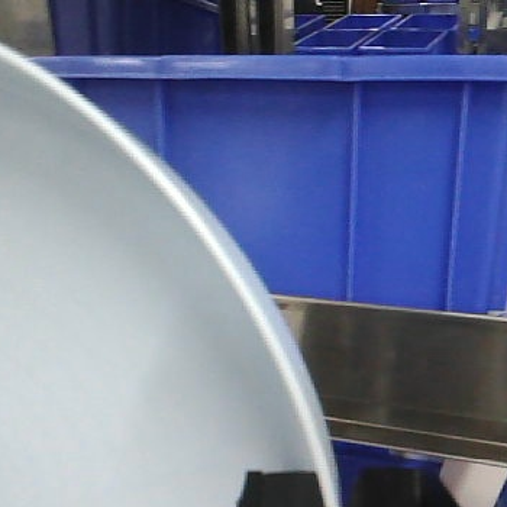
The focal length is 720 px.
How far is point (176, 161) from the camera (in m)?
0.468
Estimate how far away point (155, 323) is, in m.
0.136
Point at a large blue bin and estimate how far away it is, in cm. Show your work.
Pixel: (307, 174)
Edge pixels: (291, 55), (291, 294)
Span in the image = 294 - 55 = 239 px
Real span ≈ 14.7 cm
Depth = focal length · real span / span in the image = 720 · 14.7 / 239 = 44.3 cm
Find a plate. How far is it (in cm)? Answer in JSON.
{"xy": [47, 377], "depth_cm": 14.8}
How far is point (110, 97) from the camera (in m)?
0.472
